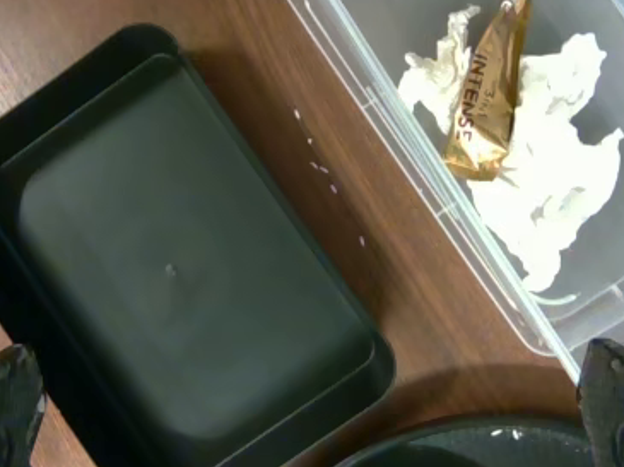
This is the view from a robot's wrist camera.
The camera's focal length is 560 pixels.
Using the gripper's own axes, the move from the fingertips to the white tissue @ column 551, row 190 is 145 millimeters to the right, 86 millimeters down and 231 millimeters forward.
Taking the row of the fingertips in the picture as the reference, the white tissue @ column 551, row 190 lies above it.
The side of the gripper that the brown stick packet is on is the right.
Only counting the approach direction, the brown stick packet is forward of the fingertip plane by 238 millimeters.
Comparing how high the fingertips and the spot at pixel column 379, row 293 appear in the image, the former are lower.
